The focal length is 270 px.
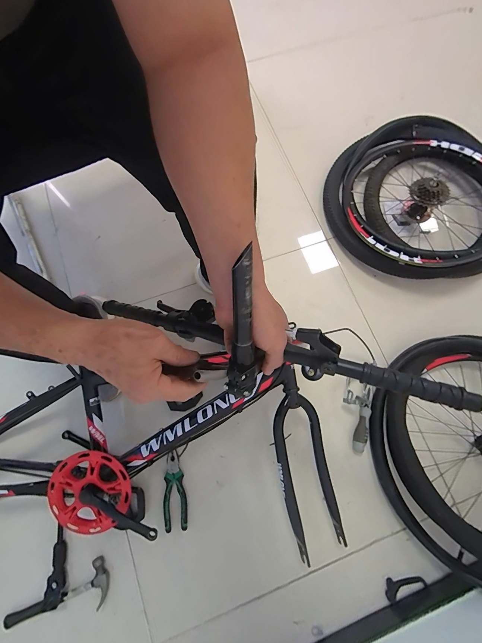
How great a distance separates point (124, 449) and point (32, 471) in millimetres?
209

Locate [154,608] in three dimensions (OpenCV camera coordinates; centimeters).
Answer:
(-19.6, 65.2, 60.7)

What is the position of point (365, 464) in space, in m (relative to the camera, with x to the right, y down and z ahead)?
(0.323, 0.369, 0.691)

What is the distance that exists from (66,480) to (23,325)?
1.566ft

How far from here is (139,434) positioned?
2.498 ft

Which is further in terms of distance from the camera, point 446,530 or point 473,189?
point 473,189

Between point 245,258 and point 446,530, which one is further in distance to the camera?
point 446,530

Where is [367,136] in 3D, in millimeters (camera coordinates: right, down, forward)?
(423, -619, 895)

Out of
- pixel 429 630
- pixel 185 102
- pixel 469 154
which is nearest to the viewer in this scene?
pixel 185 102

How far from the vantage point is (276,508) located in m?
0.658

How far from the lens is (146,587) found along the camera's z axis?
0.618 meters

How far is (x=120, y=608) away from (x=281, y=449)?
51.6cm

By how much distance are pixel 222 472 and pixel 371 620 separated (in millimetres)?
457

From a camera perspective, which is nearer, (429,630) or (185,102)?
(185,102)

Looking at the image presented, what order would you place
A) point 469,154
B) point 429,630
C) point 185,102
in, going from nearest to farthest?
point 185,102 < point 429,630 < point 469,154

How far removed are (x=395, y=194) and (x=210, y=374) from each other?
35.21 inches

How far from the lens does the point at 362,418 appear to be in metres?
0.702

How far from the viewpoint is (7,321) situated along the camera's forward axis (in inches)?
9.17

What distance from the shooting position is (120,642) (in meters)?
0.587

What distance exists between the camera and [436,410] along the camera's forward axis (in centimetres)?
70.1

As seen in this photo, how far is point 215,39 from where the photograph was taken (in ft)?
0.700

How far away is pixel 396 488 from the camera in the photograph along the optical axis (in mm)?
652

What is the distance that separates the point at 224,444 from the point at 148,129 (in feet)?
2.225
